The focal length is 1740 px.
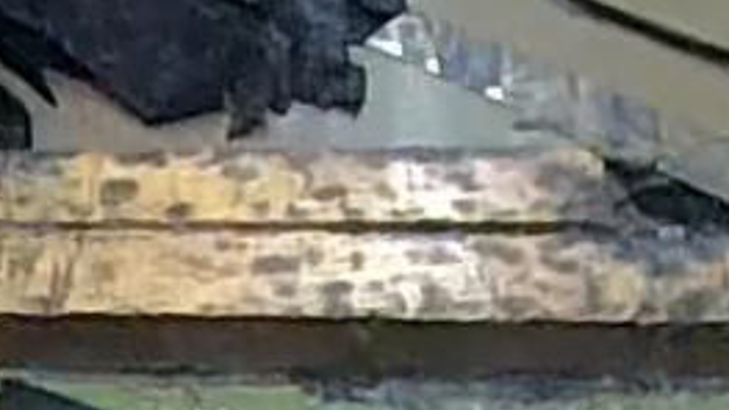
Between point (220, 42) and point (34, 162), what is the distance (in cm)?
12.3

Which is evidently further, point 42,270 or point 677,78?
point 677,78

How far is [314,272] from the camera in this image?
0.490m

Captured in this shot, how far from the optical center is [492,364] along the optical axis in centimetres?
48.0

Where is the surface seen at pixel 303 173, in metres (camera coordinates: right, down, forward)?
(-0.018, -0.010, 0.522)

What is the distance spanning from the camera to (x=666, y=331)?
477 mm

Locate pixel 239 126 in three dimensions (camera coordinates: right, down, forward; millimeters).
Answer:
(-45, -29, 627)

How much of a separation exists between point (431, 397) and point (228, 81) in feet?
0.630

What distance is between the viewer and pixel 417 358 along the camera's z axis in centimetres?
48.0

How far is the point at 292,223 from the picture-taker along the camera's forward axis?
506 millimetres

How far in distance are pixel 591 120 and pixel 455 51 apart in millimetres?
51

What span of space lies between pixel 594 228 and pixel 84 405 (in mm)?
153

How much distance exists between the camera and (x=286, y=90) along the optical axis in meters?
0.633

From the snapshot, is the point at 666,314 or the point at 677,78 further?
the point at 677,78

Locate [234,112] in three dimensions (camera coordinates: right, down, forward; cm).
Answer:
(-4.7, -3.4, 62.9)

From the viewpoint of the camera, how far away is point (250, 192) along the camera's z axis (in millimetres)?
516

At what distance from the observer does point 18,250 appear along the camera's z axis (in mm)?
498

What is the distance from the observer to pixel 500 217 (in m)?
0.506

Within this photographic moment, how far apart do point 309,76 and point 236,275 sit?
0.163 meters

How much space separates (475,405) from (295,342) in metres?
0.053
